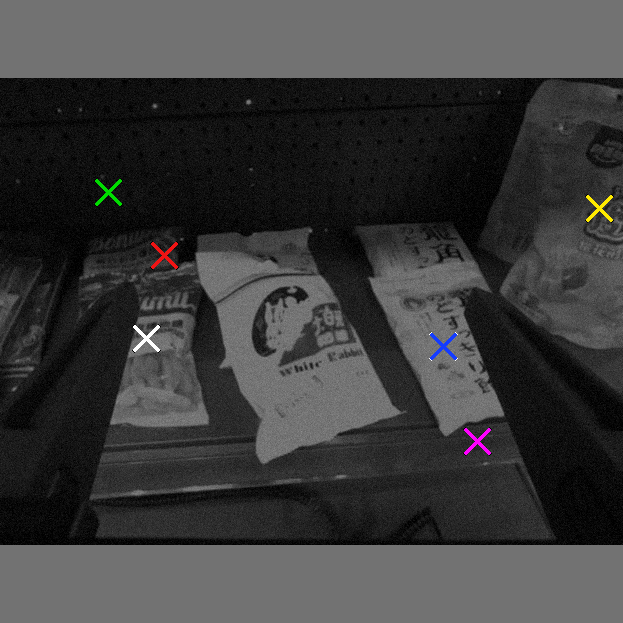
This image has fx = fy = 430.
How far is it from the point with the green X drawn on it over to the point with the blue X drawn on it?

39.2 centimeters.

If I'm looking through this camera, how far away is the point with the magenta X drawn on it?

38.6 centimeters.

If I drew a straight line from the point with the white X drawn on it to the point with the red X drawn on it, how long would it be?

12.0 centimeters.

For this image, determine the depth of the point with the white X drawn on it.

37.8 centimeters.

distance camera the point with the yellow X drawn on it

39.7 centimeters.

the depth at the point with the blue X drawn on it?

41.5 centimeters.

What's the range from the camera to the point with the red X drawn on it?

45.9 centimeters.

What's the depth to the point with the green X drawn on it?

46.0 centimeters.

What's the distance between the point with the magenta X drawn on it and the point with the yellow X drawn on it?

23.1 centimeters.

